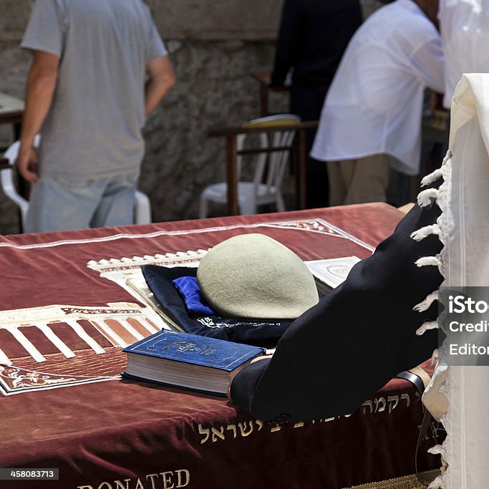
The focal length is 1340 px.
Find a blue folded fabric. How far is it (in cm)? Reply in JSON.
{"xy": [208, 320], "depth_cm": 205.6}
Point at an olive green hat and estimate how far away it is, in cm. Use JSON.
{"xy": [255, 279], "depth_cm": 206.5}
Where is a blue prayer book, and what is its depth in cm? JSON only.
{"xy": [188, 361], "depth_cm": 184.1}
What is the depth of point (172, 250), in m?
2.478
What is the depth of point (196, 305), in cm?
209.0
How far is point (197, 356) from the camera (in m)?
1.857
